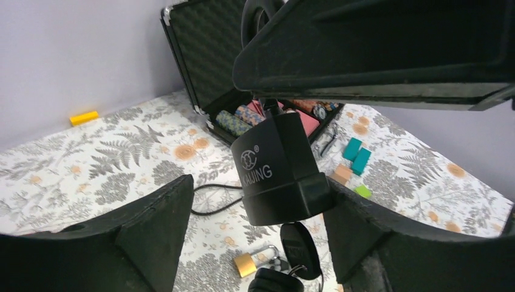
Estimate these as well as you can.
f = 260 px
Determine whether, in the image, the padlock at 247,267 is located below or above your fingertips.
below
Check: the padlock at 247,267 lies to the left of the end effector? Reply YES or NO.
YES
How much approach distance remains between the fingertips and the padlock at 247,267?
around 3.2 centimetres
